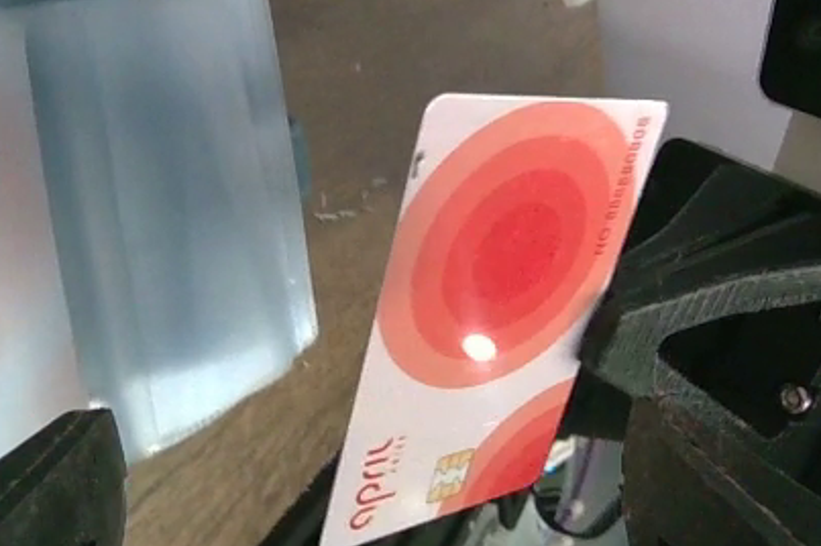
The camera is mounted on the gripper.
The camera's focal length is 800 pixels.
What left-right and up-down translation of the end effector aligns it with the red-and-white credit card located at [520, 186], leaving depth alone?
The offset is 2.3 cm right and 1.6 cm up.
how much further does the gripper need to advance to be level with the red-and-white credit card located at [520, 186]
Approximately 4.0 cm.
